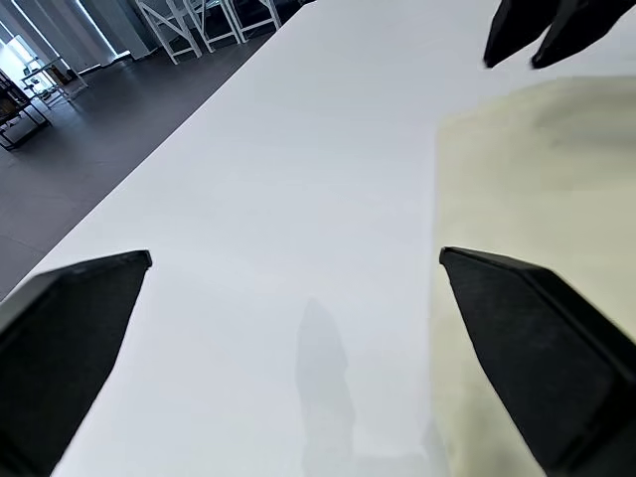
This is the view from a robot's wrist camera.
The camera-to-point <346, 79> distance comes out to 400mm.
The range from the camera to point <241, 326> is 191mm.
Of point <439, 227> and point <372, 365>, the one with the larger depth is point <439, 227>.
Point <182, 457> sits 151mm from the camera.
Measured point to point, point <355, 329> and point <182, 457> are 108mm apart.
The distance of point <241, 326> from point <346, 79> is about 358mm.
